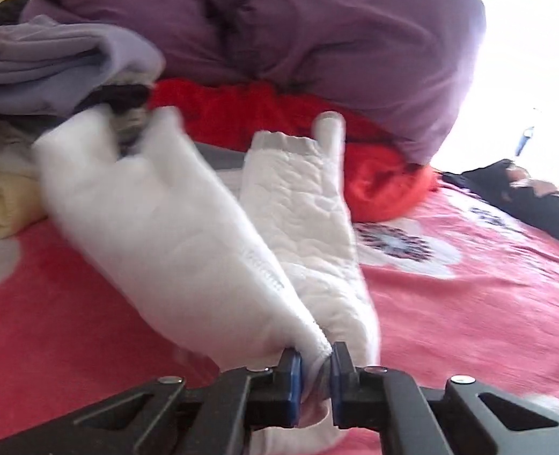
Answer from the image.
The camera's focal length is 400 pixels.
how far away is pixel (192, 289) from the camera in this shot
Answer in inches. approximately 6.0 inches
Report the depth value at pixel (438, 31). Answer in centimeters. approximately 49.1 centimeters
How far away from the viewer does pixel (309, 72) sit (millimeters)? approximately 551 millimeters
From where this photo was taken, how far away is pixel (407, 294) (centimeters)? approximately 41.4 centimeters
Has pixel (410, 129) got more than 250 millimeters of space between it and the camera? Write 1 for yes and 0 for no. 1
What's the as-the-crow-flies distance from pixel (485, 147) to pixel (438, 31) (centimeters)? approximately 303.5 centimeters
